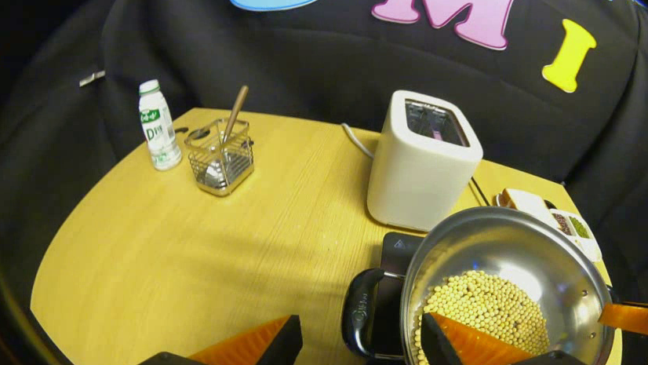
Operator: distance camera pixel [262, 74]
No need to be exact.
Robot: The camera is 26 in from pixel [262, 74].
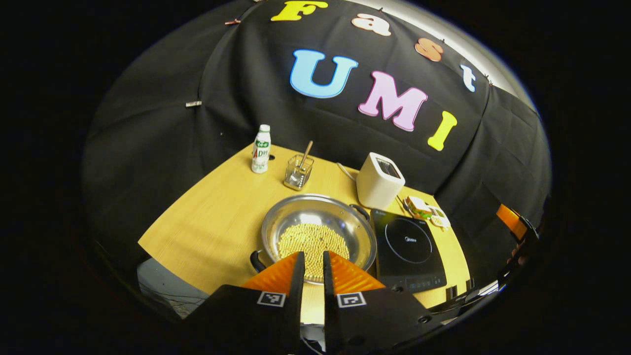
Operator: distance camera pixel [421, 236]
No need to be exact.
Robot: The camera is 17 in from pixel [421, 236].
